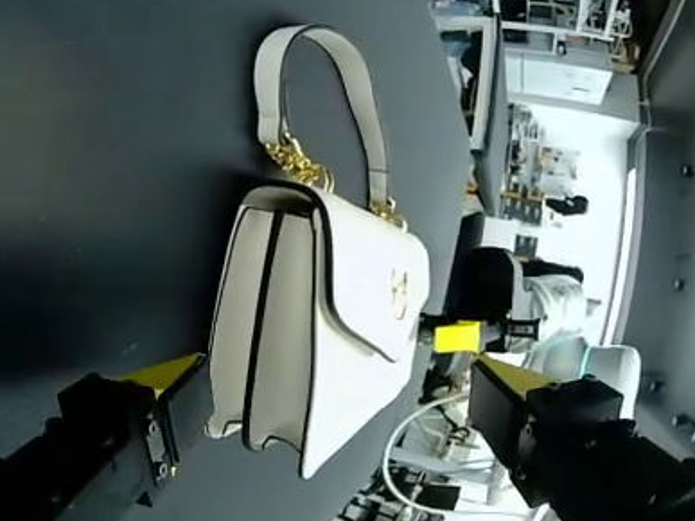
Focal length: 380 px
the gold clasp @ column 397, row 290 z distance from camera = 23.6 centimeters.
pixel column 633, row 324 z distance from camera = 392.8 centimeters.
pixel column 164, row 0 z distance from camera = 10.7 centimeters.
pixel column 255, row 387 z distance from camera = 15.9 centimeters.
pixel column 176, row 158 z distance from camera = 13.8 centimeters.
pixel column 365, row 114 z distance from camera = 26.0 centimeters.
